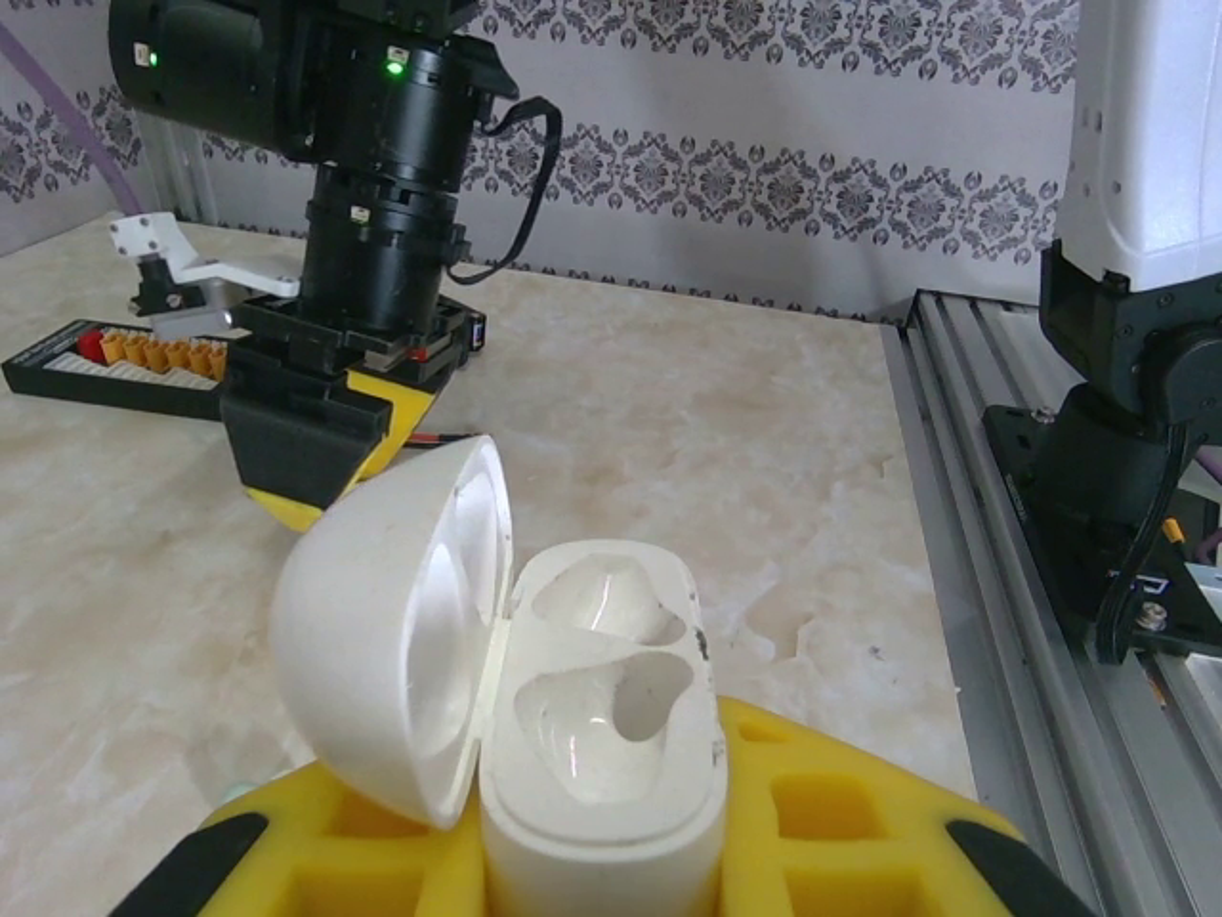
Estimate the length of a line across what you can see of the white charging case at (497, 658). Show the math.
Real size ≈ 4.3 cm
Opposite edges: (326, 512), (718, 847)
Apparent size = √((718 − 326)² + (847 − 512)²) = 516 px
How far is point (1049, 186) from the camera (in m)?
0.600
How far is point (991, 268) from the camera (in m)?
0.644
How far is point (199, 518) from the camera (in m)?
0.363
